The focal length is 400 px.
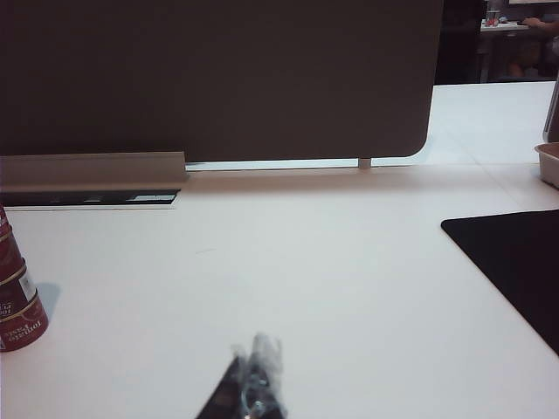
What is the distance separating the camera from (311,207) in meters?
0.608

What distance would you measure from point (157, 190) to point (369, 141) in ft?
1.246

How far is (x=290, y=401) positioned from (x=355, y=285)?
0.158m

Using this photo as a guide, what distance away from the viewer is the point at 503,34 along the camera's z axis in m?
3.146

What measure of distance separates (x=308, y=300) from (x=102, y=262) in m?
0.266

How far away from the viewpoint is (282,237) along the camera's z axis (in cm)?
53.1

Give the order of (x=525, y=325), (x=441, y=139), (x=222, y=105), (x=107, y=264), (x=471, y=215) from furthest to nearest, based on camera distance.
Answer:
(x=441, y=139)
(x=222, y=105)
(x=471, y=215)
(x=107, y=264)
(x=525, y=325)

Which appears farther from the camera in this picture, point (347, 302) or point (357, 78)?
point (357, 78)

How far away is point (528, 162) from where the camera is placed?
2.404 feet

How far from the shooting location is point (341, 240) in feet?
1.707

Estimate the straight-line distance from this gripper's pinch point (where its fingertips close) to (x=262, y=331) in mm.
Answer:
295

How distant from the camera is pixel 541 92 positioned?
1251mm

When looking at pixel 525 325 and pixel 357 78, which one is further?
pixel 357 78

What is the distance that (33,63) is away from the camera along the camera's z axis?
666mm

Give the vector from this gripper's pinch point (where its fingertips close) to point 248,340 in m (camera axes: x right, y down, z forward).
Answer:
(-0.025, 0.086, 0.274)

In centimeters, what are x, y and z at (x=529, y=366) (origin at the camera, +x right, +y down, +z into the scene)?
(20.5, 13.2, 33.2)

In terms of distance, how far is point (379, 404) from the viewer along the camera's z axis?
0.306 m

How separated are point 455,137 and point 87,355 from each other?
2.675ft

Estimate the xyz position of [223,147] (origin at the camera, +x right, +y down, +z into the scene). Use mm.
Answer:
(-111, -111, 718)

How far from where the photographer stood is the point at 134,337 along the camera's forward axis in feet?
1.243

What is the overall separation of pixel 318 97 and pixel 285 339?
429mm

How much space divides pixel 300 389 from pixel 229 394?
26.4cm

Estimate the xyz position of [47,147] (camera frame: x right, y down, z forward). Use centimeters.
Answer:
(-44.0, -11.4, 74.1)

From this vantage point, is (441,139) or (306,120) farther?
(441,139)

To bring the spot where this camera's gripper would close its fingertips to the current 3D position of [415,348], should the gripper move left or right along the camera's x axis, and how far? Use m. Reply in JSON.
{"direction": "right", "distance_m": 0.125}

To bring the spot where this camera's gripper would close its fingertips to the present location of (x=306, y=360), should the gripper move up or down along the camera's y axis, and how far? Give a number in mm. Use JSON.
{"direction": "down", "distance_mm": 95}

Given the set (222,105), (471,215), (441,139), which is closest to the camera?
(471,215)
